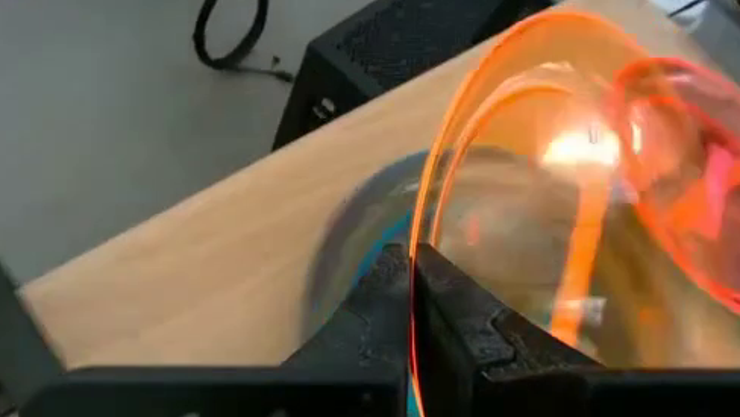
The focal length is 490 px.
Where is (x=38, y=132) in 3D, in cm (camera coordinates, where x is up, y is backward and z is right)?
(17.9, -113.1, -78.3)

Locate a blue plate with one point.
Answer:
(366, 240)

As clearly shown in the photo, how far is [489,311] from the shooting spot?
7.4cm

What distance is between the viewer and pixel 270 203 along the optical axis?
0.637 feet

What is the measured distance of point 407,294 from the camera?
0.269 feet

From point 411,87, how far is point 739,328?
187 millimetres

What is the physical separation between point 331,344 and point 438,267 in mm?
34

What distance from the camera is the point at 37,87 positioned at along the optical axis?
117.3 cm

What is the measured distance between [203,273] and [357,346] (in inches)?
5.16

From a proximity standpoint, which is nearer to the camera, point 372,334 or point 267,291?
point 372,334

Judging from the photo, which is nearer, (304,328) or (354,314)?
(354,314)

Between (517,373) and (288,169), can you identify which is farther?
(288,169)

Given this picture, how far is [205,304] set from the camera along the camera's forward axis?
0.176 metres

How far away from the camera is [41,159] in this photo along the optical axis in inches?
43.62

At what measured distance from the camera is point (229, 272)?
0.181 metres

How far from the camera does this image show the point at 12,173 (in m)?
1.077

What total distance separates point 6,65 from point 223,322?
1.360 metres

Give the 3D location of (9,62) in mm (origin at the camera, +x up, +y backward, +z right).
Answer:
(360, -1175, -892)
